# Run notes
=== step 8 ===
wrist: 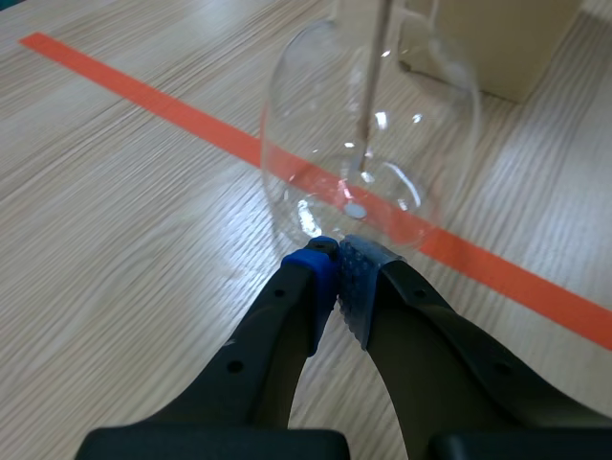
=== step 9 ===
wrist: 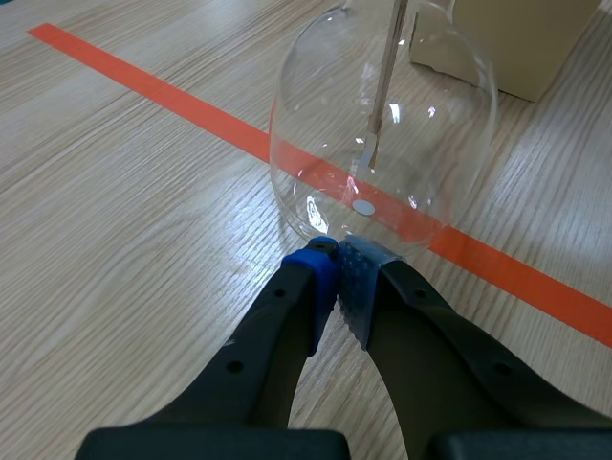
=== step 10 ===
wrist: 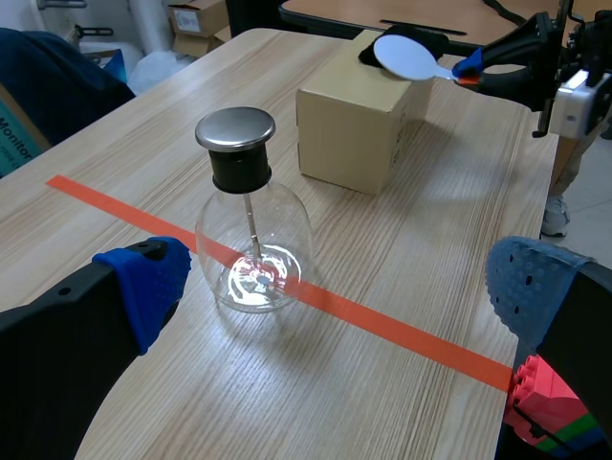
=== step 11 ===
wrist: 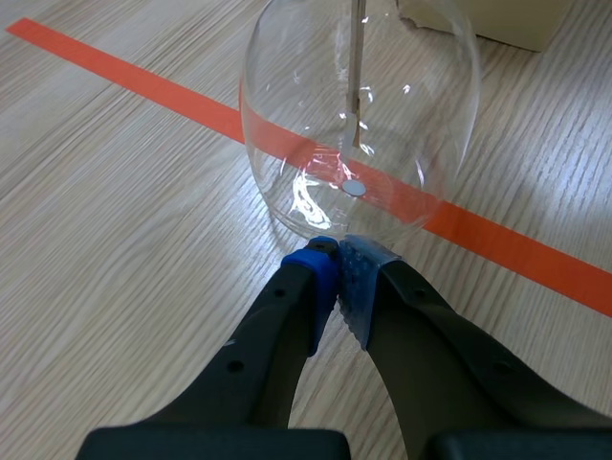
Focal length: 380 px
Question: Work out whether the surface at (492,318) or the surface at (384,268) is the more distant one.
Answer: The surface at (492,318).

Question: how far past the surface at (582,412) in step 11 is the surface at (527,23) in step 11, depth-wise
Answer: 15.9 cm.

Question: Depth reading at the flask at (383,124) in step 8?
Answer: 24.7 cm.

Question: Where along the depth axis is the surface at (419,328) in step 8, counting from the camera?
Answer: 9.7 cm.

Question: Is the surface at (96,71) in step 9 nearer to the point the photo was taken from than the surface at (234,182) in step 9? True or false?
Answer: False.

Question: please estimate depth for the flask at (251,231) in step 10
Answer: 27.0 cm.

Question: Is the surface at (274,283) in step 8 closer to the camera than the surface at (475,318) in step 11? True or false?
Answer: True.

